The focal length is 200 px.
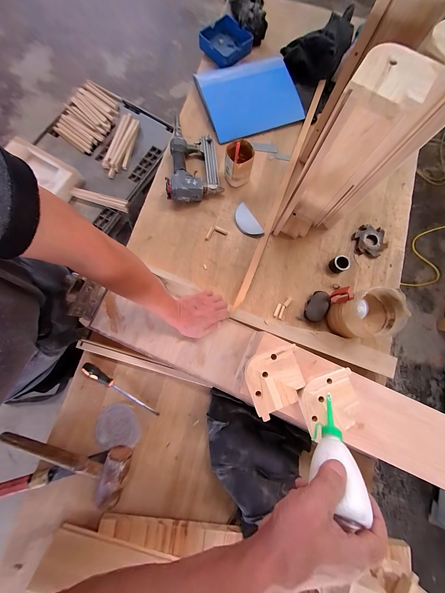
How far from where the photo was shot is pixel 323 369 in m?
0.38

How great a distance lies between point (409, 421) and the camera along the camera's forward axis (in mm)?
367

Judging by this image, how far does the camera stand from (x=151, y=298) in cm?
38.4

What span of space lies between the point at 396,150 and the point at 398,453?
1.795 feet

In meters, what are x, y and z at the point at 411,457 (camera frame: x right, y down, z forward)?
(0.331, 0.282, 0.355)

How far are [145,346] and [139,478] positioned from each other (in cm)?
34.2

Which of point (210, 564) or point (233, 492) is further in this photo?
point (233, 492)

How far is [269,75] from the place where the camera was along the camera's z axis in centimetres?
66.3

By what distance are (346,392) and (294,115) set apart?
0.87 m

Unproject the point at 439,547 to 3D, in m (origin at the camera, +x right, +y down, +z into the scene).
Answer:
(1.246, 1.444, 1.165)

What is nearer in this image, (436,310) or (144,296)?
(144,296)

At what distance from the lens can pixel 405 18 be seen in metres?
0.36

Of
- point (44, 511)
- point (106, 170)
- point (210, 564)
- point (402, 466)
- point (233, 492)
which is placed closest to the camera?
point (210, 564)

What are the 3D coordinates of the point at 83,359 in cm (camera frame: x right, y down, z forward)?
(-37.2, 16.8, 54.2)

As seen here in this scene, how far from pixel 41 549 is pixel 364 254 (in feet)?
3.72

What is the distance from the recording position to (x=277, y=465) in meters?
0.50

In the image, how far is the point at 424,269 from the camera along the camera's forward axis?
138.9 centimetres

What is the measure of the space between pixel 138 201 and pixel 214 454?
1374 millimetres

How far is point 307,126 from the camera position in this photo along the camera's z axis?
2.237ft

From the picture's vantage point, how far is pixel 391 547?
1.519ft

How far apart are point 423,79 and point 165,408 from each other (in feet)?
2.54

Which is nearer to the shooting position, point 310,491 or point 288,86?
point 310,491

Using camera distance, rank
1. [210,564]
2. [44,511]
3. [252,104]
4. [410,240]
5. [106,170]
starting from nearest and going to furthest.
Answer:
[210,564], [44,511], [252,104], [106,170], [410,240]
